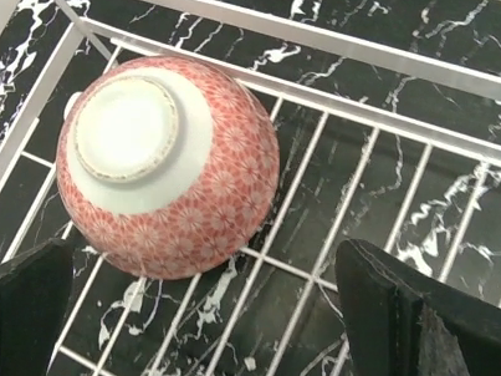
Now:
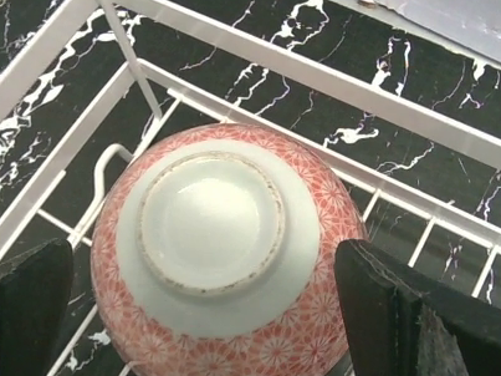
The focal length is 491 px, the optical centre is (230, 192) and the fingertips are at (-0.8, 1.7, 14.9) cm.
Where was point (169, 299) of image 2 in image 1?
[104, 189]
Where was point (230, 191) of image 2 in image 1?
[137, 102]
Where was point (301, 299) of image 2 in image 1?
[202, 177]
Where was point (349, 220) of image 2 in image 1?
[242, 116]
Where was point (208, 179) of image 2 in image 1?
[120, 96]
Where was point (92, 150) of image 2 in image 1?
[59, 98]
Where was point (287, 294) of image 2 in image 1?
[190, 174]
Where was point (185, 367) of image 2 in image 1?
[127, 240]
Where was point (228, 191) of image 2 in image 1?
[135, 102]
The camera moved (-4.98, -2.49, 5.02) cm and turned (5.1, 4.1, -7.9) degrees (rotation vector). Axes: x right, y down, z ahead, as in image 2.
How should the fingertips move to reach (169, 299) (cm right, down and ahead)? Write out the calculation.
Same point in image 1: (104, 189)
Lens distortion: small
Without the rotation = (104, 189) rotated by (-5.1, -4.1, 7.9) degrees = (64, 213)
Parallax in x = 64 - 169 = -105 px
Pixels from centre = 64 - 230 = -166 px
Depth = (focal length * move right - pixels from centre * move ahead) / parallax = (491 * (-4.98) - (-166) * 5.02) / (-105) = (-2445.18 - (-833.32)) / (-105) = -1611.86 / (-105) = 15.4 cm
Right of the camera = (x - centre x) * depth / focal length = (169 - 230) * 15.4 / 491 = -1.9 cm
Down from the camera = (y - centre y) * depth / focal length = (299 - 192) * 15.4 / 491 = 3.4 cm
Offset = (right, down, depth) - fingertips = (-1.9, 3.4, 15.4) - (-0.8, 1.7, 14.9) = (-1.1, 1.7, 0.5) cm
Would closing now pinch that exact spot? maybe
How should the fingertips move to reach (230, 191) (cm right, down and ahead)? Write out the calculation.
Same point in image 1: (137, 102)
Lens distortion: small
Without the rotation = (137, 102) rotated by (-5.1, -4.1, 7.9) degrees = (112, 131)
Parallax in x = 112 - 230 = -118 px
Pixels from centre = 112 - 230 = -118 px
Depth = (focal length * move right - pixels from centre * move ahead) / parallax = (491 * (-4.98) - (-118) * 5.02) / (-118) = (-2445.18 - (-592.36)) / (-118) = -1852.82 / (-118) = 15.7 cm
Right of the camera = (x - centre x) * depth / focal length = (230 - 230) * 15.7 / 491 = 0.0 cm
Down from the camera = (y - centre y) * depth / focal length = (191 - 192) * 15.7 / 491 = 0.0 cm
Offset = (right, down, depth) - fingertips = (0.0, 0.0, 15.7) - (-0.8, 1.7, 14.9) = (0.8, -1.7, 0.8) cm
Would closing now pinch that exact spot? no
